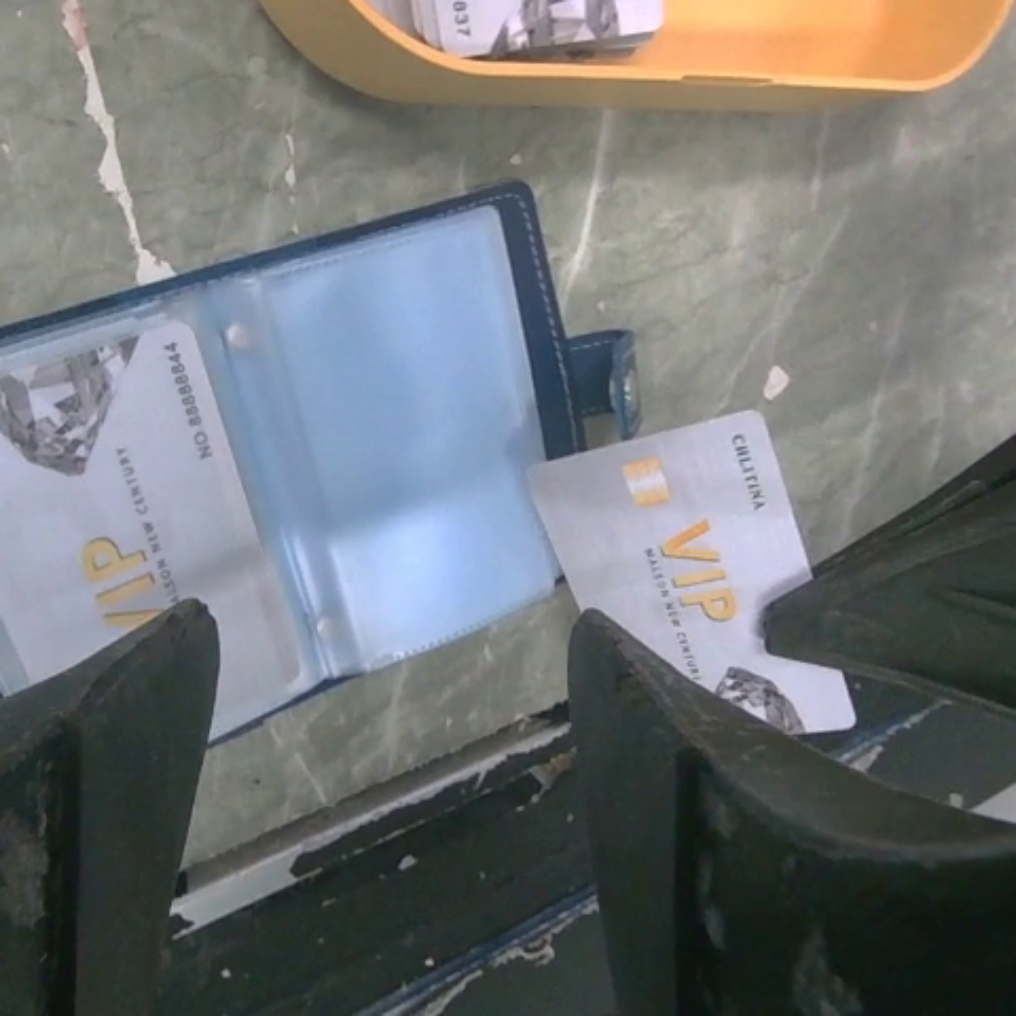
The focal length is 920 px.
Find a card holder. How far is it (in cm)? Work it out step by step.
Location: (401, 375)
Edge pixels: (190, 276), (309, 691)
Apparent size = sqrt((309 - 190)**2 + (691 - 276)**2) = 432 px
Physical size ~ 9.7 cm
Distance from the camera = focal length * physical size / apparent size = 920 * 9.7 / 432 = 20.7 cm
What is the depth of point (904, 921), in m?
0.048
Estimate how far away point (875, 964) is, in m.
0.054
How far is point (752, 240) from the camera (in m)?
0.256
